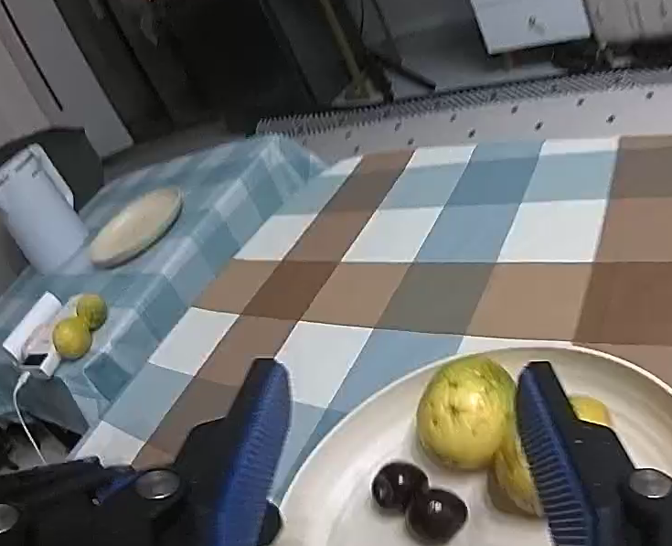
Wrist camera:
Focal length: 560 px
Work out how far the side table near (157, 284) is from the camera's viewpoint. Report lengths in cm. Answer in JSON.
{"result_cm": 81.2}

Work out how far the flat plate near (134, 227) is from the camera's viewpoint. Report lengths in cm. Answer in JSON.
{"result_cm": 98.3}

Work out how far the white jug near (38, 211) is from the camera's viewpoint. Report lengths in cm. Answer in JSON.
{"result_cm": 104.9}

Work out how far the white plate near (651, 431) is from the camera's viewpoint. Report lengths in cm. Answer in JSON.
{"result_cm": 21.4}

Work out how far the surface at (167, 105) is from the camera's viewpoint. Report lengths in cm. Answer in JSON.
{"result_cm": 280.8}

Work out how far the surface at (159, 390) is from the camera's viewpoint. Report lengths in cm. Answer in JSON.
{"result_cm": 42.9}

